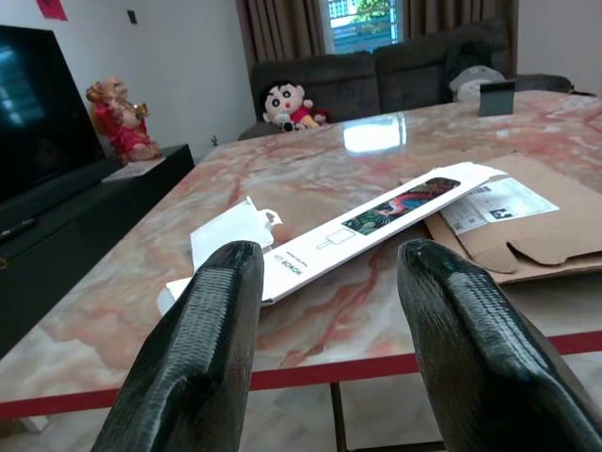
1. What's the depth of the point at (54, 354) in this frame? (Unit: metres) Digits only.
0.334
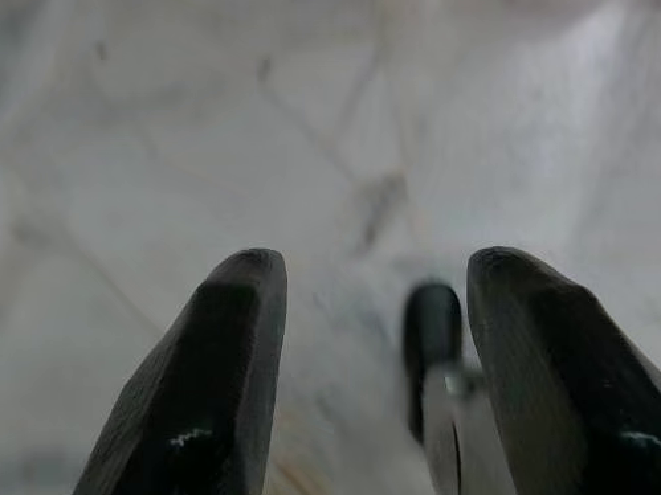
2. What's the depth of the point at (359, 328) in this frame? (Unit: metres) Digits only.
0.661
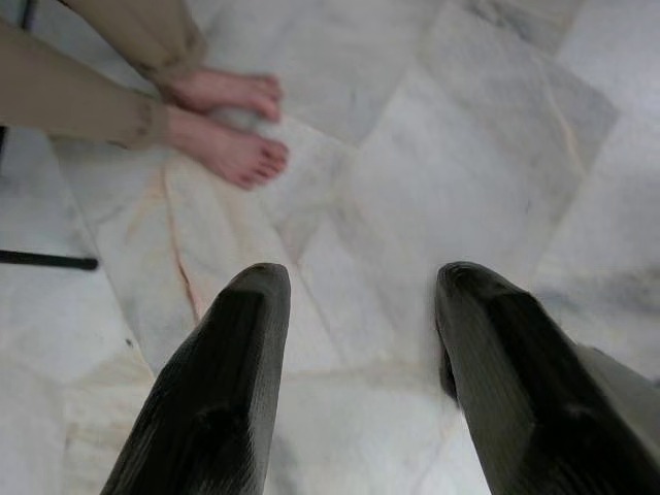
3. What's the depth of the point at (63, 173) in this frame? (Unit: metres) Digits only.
0.855
